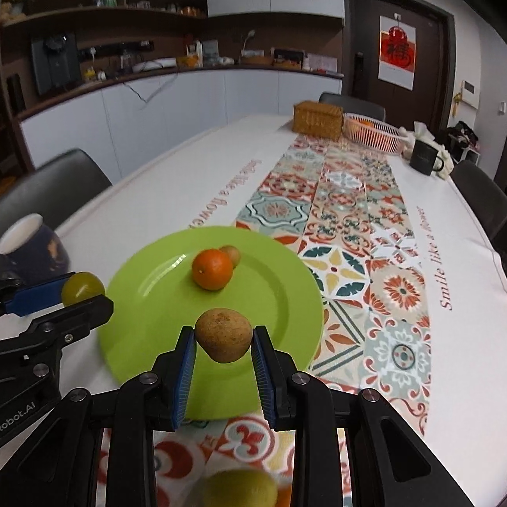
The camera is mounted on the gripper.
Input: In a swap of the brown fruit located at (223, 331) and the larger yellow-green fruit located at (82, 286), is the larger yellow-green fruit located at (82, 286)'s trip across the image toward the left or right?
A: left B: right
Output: B
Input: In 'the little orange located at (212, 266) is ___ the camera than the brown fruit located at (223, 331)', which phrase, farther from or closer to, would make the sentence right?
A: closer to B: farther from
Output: B
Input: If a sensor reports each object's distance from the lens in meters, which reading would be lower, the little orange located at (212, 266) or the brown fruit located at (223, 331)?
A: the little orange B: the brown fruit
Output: B
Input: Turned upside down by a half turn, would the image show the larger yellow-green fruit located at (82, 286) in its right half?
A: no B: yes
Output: B
